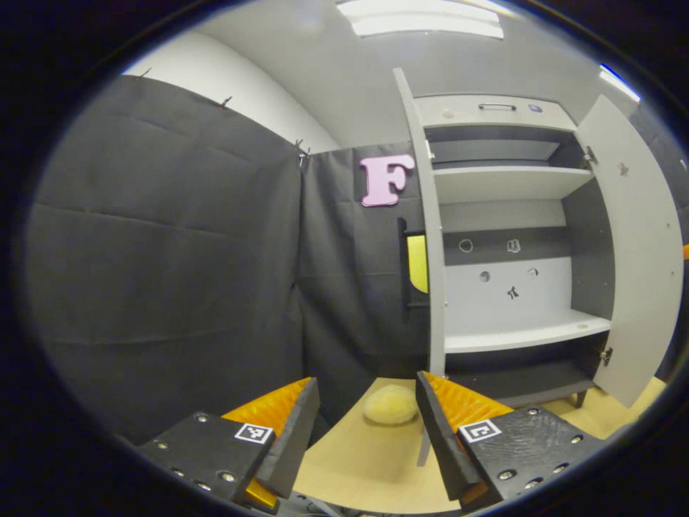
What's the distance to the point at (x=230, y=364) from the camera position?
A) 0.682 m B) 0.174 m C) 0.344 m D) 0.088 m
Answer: A)
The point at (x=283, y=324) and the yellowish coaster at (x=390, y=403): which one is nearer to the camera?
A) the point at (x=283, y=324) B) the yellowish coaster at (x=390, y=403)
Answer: B)
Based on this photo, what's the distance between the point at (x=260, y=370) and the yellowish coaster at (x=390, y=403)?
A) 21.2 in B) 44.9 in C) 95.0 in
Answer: A)
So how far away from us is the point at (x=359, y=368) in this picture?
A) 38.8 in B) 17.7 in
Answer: A)
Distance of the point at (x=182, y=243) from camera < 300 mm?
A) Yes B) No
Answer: B)
